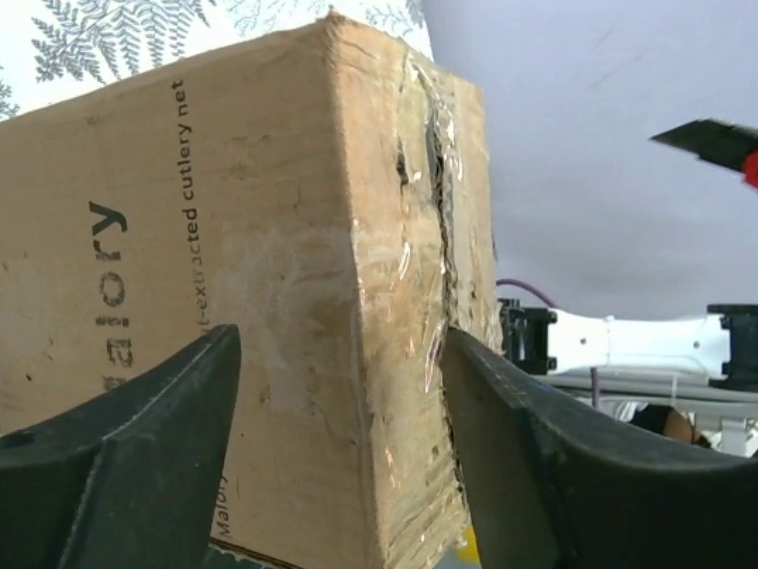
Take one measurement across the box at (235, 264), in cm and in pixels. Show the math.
Actual span ≈ 14.9 cm
Edge pixels: (215, 51), (264, 561)
Span in pixels = sqrt((264 - 215)^2 + (561 - 51)^2) = 512 px
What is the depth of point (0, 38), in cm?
27.3
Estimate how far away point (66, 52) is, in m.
0.302
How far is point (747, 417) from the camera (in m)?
0.629
